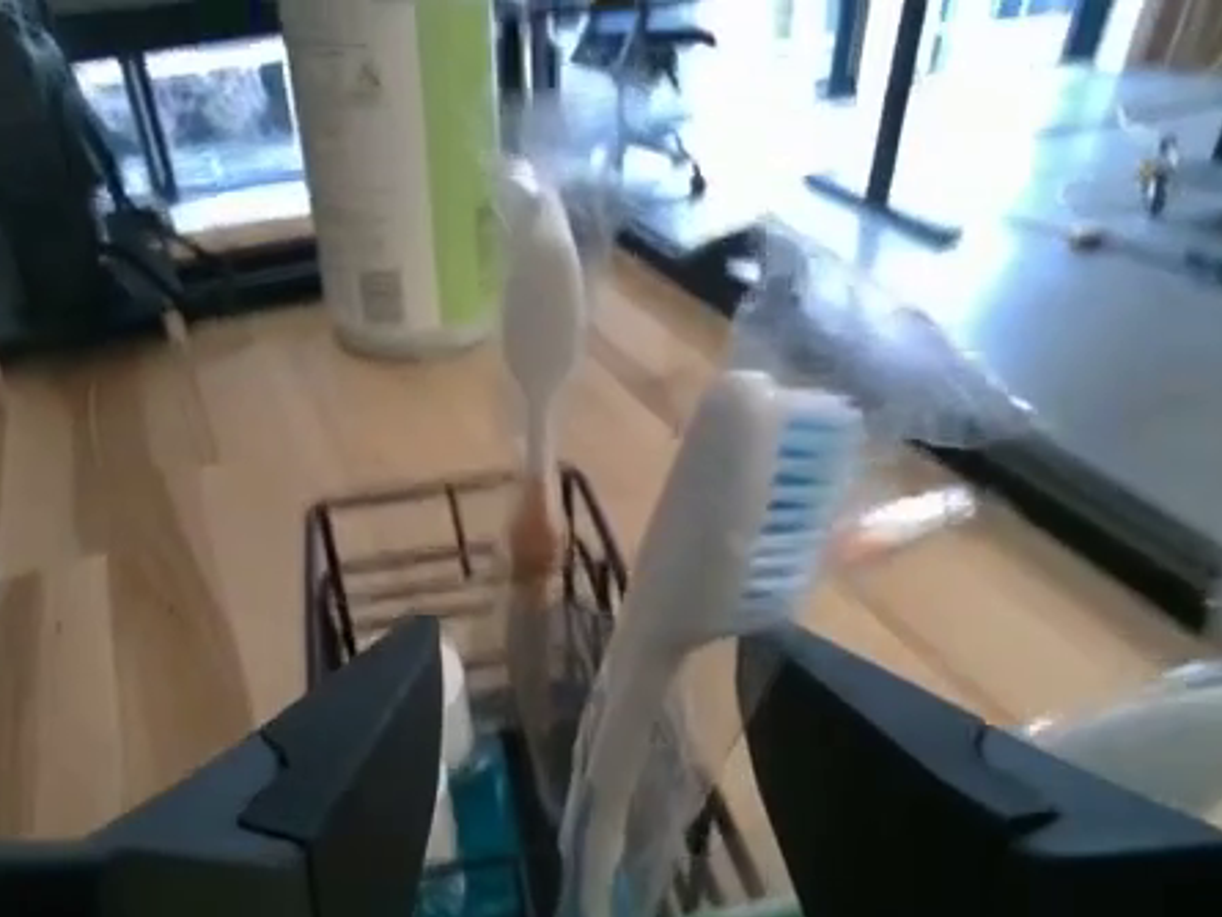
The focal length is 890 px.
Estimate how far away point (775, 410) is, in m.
0.086
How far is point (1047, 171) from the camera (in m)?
3.192
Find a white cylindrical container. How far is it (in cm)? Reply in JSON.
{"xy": [388, 56], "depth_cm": 41.9}
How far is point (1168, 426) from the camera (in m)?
1.860
